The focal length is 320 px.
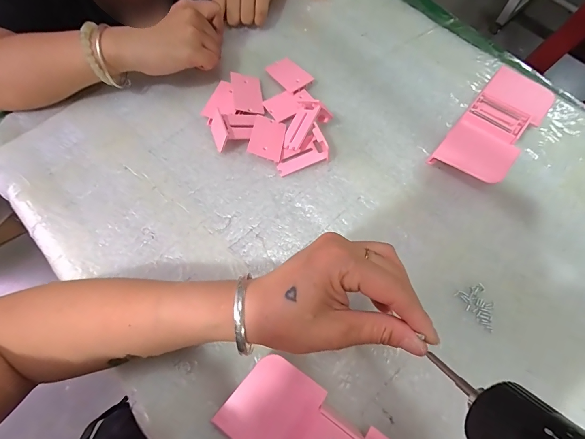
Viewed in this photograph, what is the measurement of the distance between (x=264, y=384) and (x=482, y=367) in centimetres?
19.2

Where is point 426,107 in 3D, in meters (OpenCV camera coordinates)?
(0.164, -0.138, 0.390)

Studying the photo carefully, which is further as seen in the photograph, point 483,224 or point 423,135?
point 423,135

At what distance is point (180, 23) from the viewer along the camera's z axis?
339 mm

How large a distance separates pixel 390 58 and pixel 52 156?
429 mm

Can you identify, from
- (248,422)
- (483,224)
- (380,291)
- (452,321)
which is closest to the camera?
(380,291)

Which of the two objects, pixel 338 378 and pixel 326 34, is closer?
pixel 338 378

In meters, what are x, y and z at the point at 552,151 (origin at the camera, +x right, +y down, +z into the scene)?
(0.306, -0.080, 0.374)

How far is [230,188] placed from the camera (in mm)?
343

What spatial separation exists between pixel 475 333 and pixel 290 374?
17.5cm

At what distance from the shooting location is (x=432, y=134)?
14.77 inches

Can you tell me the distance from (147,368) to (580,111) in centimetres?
56.8

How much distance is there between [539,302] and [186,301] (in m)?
0.325

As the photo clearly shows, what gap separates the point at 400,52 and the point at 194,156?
30.5cm

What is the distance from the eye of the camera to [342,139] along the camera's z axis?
0.373 meters

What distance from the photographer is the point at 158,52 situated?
1.121 ft

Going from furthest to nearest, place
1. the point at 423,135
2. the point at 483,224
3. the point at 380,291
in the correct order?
the point at 423,135
the point at 483,224
the point at 380,291

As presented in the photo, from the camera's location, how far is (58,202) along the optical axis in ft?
1.097

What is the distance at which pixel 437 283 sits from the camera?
0.313m

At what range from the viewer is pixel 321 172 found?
1.167 feet

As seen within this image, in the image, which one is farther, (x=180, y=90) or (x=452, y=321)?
(x=180, y=90)

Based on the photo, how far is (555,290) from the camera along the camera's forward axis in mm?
313

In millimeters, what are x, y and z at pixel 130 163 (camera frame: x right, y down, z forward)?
(-179, -62, 351)
